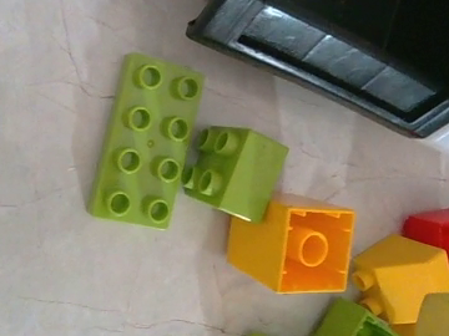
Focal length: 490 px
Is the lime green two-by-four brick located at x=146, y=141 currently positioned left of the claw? Yes.
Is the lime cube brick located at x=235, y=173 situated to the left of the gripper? No.
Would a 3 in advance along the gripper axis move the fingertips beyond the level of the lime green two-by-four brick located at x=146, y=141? No.
